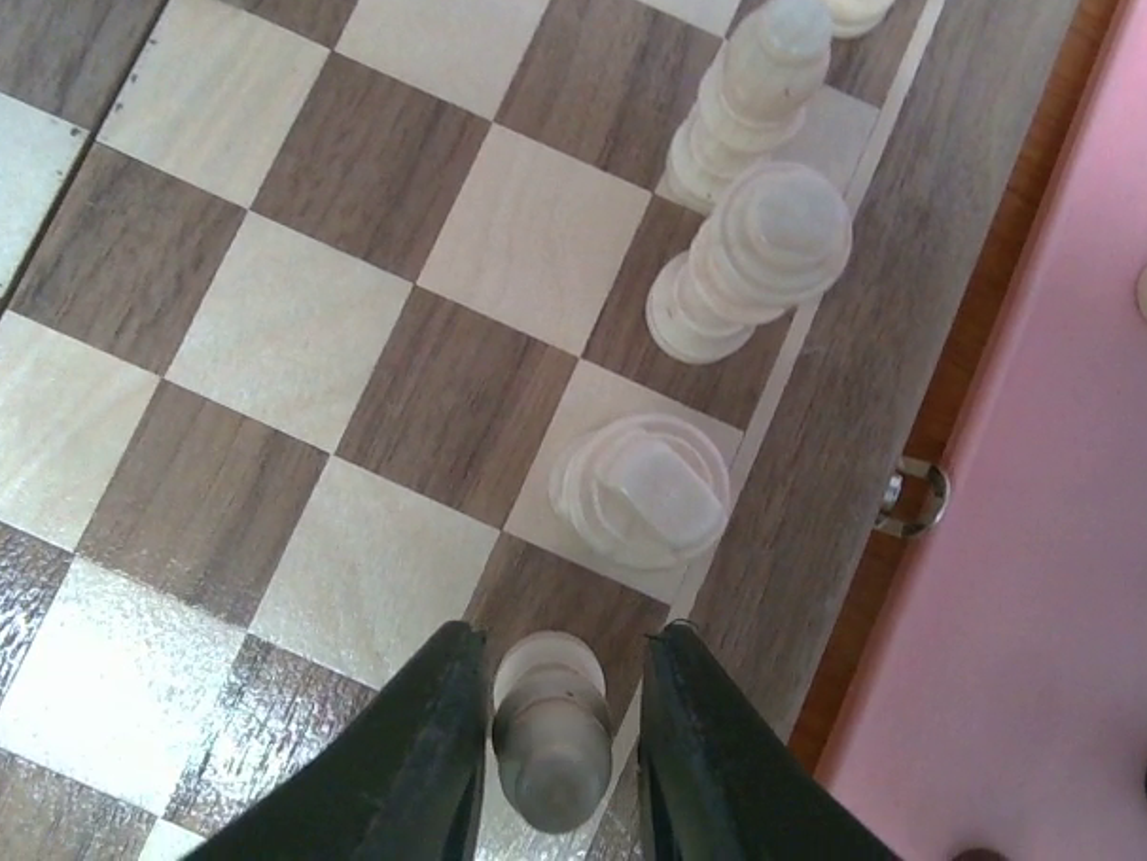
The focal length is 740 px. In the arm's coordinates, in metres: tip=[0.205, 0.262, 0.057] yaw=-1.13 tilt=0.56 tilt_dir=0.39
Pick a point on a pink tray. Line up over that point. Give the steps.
Pink tray: at (1005, 718)
Spot straight below the gripper: (571, 668)
Error right in the image ~ 0.084 m
Error up in the image ~ -0.021 m
Image right, in the arm's axes = (cos(yaw), sin(yaw)) = (cos(-1.13), sin(-1.13)) = (0.427, -0.904)
Image up, in the arm's axes = (-sin(yaw), cos(yaw)) = (0.904, 0.427)
Move = error right * image right + error up * image up = 0.084 * (0.427, -0.904) + (-0.021) * (0.904, 0.427) = (0.017, -0.085) m
Goal = tip + move = (0.205, 0.262) + (0.017, -0.085) = (0.222, 0.177) m
Length of the move = sqrt(0.017**2 + (-0.085)**2) = 0.087 m
Lined up before moving (within 0.02 m)? 0.087 >= 0.02, so no
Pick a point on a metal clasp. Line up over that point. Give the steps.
Metal clasp: at (913, 468)
Spot straight below the gripper: (571, 668)
Error right in the image ~ 0.062 m
Error up in the image ~ 0.027 m
Image right, in the arm's axes = (cos(yaw), sin(yaw)) = (cos(-1.13), sin(-1.13)) = (0.427, -0.904)
Image up, in the arm's axes = (-sin(yaw), cos(yaw)) = (0.904, 0.427)
Move = error right * image right + error up * image up = 0.062 * (0.427, -0.904) + 0.027 * (0.904, 0.427) = (0.051, -0.045) m
Goal = tip + move = (0.205, 0.262) + (0.051, -0.045) = (0.256, 0.217) m
Length of the move = sqrt(0.051**2 + (-0.045)**2) = 0.068 m
Lined up before moving (within 0.02 m)? 0.068 >= 0.02, so no
